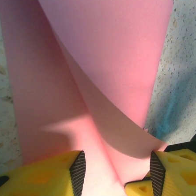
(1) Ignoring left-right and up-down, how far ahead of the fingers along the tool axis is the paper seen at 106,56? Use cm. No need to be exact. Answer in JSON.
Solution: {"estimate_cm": 2}
